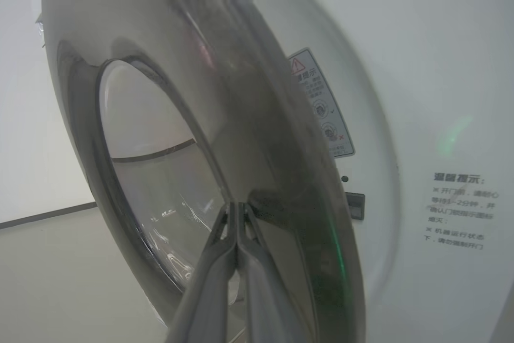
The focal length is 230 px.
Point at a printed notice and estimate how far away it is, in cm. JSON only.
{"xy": [304, 67], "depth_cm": 17.6}
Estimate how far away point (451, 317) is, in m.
0.162
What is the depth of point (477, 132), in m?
0.116
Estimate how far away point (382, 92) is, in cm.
14.7
